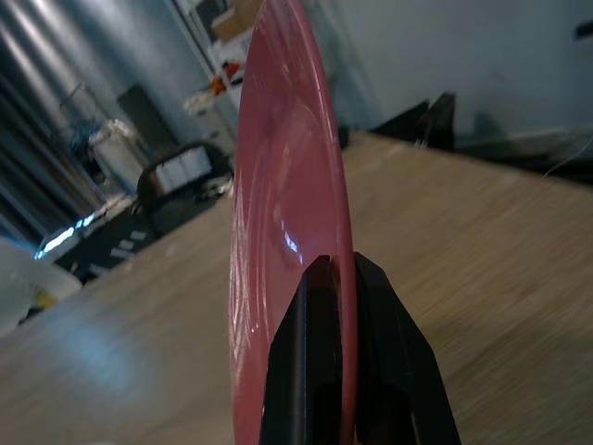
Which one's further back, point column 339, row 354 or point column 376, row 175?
Point column 376, row 175.
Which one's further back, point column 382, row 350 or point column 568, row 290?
Point column 568, row 290.
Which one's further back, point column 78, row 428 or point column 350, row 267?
Point column 78, row 428.
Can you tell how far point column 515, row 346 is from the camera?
20.1 cm.
